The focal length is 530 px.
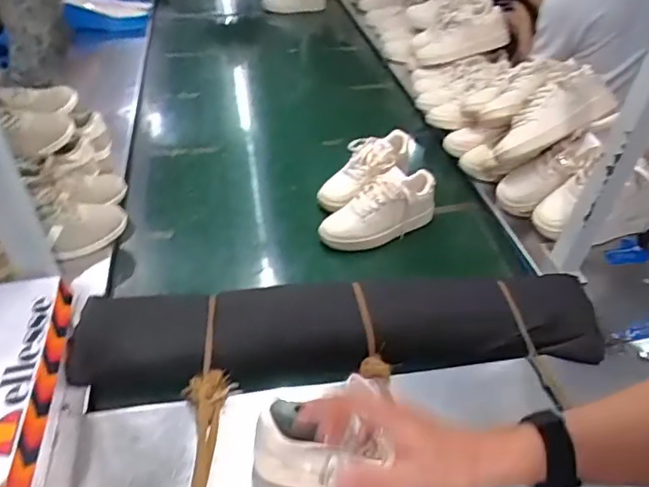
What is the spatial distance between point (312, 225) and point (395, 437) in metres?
0.762

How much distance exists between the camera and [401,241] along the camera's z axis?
108.3cm

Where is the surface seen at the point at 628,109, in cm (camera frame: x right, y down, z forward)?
(42.6, -18.8, 74.8)

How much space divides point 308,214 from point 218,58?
0.997 metres

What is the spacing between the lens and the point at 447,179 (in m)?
1.233

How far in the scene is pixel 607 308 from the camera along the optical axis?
1.029 m

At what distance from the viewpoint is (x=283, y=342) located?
0.851 metres

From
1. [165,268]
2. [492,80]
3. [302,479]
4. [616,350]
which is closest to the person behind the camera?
[302,479]

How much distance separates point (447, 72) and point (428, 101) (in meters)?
0.115

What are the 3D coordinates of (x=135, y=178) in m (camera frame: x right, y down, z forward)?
(-0.400, -0.137, 1.130)

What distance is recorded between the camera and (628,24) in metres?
1.187

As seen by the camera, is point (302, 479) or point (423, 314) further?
point (423, 314)

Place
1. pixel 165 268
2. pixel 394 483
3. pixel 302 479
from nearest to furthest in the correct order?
pixel 394 483 → pixel 302 479 → pixel 165 268

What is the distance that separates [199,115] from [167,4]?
2.075 ft

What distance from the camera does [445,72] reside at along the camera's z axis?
1.374 meters

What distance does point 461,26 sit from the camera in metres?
1.349

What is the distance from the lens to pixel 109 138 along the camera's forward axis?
1.160 meters

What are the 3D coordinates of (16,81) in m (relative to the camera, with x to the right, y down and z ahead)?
(-1.244, -0.655, 2.155)

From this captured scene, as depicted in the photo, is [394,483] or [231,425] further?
[231,425]

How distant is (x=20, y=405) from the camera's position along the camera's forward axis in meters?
0.595

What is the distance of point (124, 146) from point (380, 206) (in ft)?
2.025

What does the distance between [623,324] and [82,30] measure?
5.803 feet

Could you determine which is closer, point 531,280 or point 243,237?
point 531,280
